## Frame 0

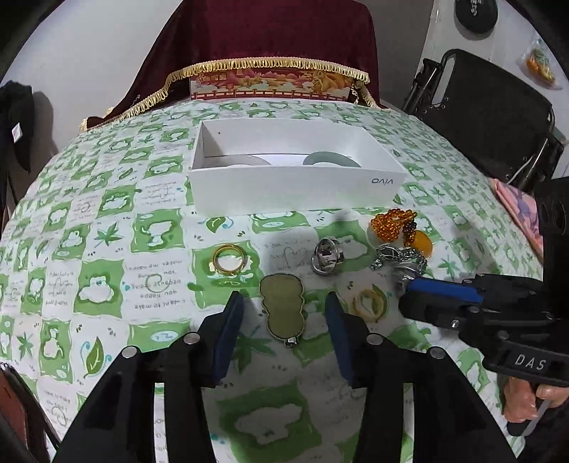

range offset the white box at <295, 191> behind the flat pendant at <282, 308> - 4 cm
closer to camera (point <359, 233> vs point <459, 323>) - Point <459, 323>
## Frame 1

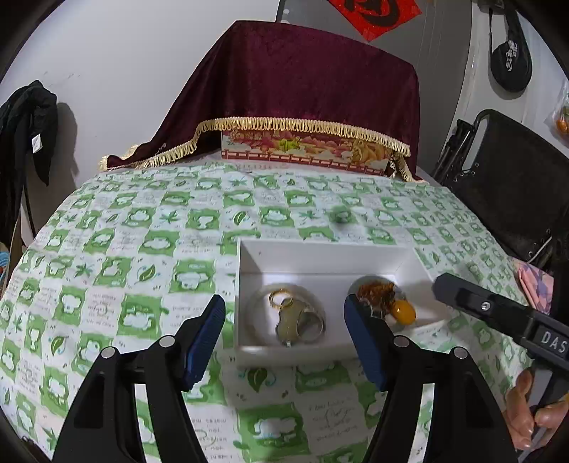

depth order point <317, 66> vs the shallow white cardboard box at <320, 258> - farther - Point <317, 66>
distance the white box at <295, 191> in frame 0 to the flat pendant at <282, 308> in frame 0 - 9 cm
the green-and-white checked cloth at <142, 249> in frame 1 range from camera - 21 cm
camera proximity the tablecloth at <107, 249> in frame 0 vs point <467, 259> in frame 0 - The tablecloth at <107, 249> in frame 0
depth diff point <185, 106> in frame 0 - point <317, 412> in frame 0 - 24 cm
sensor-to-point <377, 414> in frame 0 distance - 4 cm
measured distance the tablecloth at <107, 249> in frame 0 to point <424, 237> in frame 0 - 26 cm
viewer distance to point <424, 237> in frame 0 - 17 cm
